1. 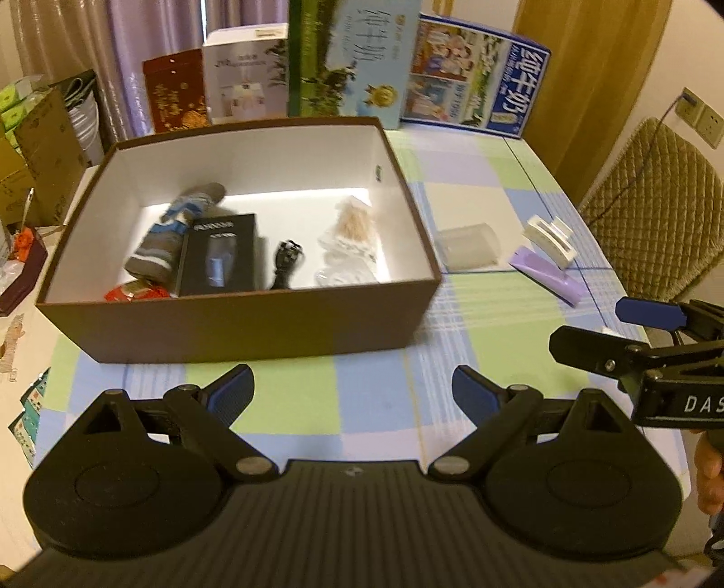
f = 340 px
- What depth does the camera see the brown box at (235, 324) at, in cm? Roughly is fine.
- 25 centimetres
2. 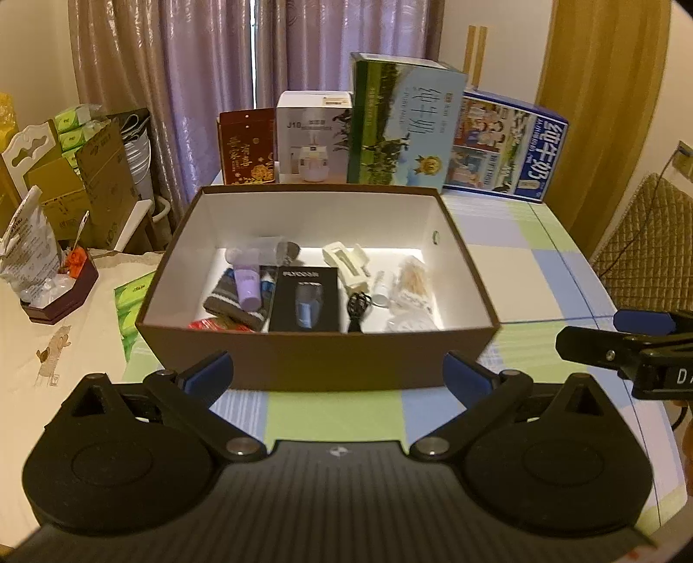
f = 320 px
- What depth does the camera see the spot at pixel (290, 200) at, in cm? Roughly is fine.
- 44 centimetres
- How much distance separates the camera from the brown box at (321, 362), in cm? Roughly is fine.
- 29 centimetres
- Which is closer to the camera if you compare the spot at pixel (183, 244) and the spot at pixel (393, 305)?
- the spot at pixel (183, 244)
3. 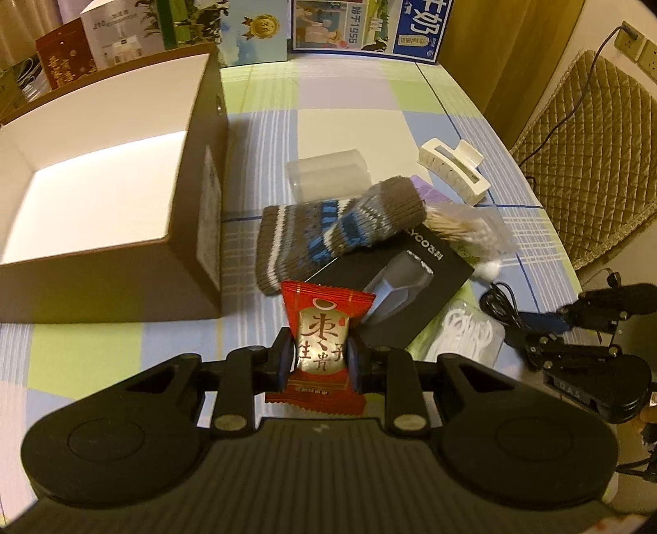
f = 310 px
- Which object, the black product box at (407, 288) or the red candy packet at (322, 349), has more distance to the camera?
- the black product box
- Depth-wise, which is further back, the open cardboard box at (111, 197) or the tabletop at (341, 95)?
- the tabletop
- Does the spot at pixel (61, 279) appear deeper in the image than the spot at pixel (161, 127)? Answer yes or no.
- no
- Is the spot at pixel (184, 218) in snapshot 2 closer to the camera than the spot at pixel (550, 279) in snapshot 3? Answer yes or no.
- no
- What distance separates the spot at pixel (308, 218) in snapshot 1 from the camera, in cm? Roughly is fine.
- 42 centimetres
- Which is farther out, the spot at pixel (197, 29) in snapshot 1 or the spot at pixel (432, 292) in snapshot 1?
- the spot at pixel (197, 29) in snapshot 1
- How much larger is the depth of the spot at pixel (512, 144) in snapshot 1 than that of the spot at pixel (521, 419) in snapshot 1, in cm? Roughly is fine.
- 53 centimetres
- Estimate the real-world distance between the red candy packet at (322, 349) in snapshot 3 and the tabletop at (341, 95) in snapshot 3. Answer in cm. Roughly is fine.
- 38 centimetres
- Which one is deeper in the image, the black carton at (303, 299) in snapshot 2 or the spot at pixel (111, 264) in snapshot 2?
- the spot at pixel (111, 264) in snapshot 2
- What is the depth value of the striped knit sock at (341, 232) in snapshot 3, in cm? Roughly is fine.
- 21 centimetres
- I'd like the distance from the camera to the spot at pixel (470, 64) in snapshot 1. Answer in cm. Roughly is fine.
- 49 centimetres
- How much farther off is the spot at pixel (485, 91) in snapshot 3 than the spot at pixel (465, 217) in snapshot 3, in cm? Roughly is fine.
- 41 centimetres
